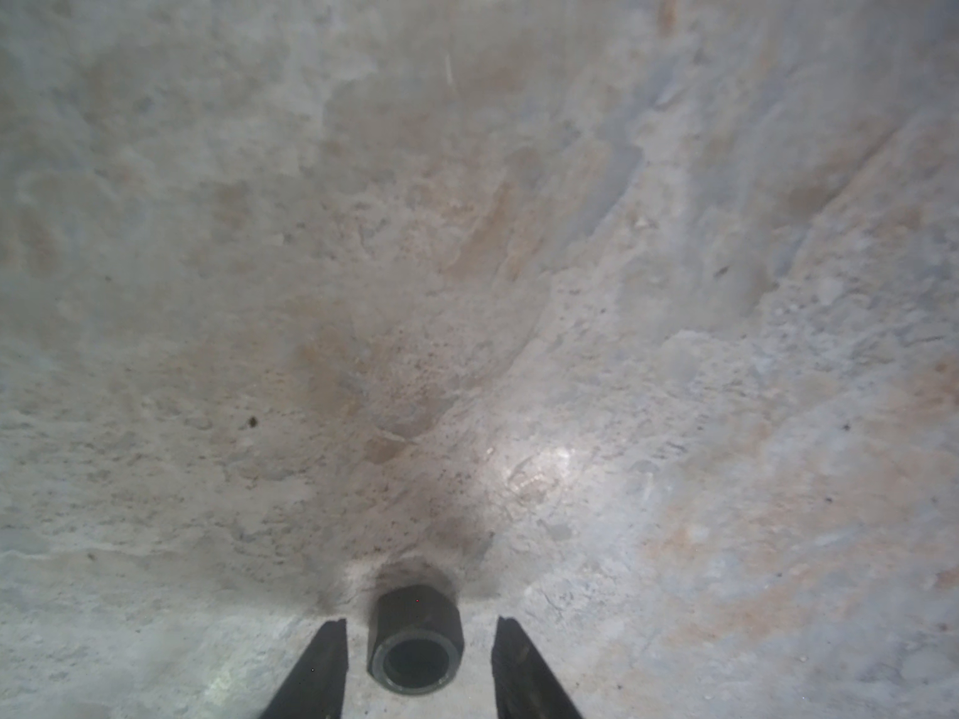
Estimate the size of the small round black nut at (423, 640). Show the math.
True size: about 2.0 cm
Opposite edges: (374, 635), (463, 644)
Size in the image = sqrt((463 - 374)^2 + (644 - 635)^2) = 89 px
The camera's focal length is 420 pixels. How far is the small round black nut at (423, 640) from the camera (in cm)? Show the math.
Distance from the camera = focal length * true size / size in the image = 420 * 2.0 / 89 = 9.4 cm
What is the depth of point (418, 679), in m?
0.099
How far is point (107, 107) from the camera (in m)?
0.065
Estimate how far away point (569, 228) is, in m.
0.076
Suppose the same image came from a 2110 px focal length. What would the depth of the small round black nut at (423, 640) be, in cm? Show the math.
Distance from the camera = focal length * true size / size in the image = 2110 * 2.0 / 89 = 47.4 cm
